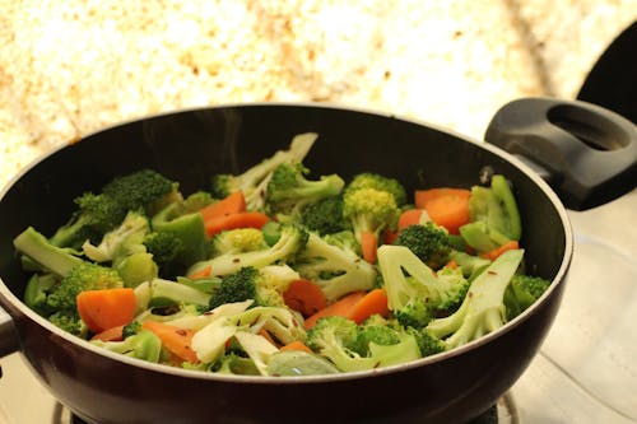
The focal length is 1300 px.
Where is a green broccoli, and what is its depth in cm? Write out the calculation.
Position in the image: (114, 206)
Edges: (50, 241), (166, 178)
Span in the image = sqrt((166 - 50)^2 + (241 - 178)^2) = 132 px
True span: about 6.2 cm
Distance = focal length * true span / span in the image = 1300 * 6.2 / 132 = 61.1 cm
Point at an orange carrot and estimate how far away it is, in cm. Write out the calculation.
Position in the image: (236, 222)
Edges: (204, 226), (269, 217)
Span in the image = sqrt((269 - 204)^2 + (226 - 217)^2) = 66 px
True span: about 3.1 cm
Distance = focal length * true span / span in the image = 1300 * 3.1 / 66 = 61.1 cm
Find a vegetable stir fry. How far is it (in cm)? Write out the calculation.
Position in the image: (282, 268)
Edges: (29, 271), (542, 279)
Span in the image = sqrt((542 - 29)^2 + (279 - 271)^2) = 513 px
True span: about 22.7 cm
Distance = focal length * true span / span in the image = 1300 * 22.7 / 513 = 57.5 cm
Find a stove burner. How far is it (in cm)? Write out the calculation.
Position in the image: (489, 416)
Edges: (54, 416), (516, 413)
Span in the image = sqrt((516 - 54)^2 + (416 - 413)^2) = 462 px
True span: about 21.0 cm
Distance = focal length * true span / span in the image = 1300 * 21.0 / 462 = 59.1 cm
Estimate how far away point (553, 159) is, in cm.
63.0
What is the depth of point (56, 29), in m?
0.738
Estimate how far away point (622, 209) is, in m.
0.771
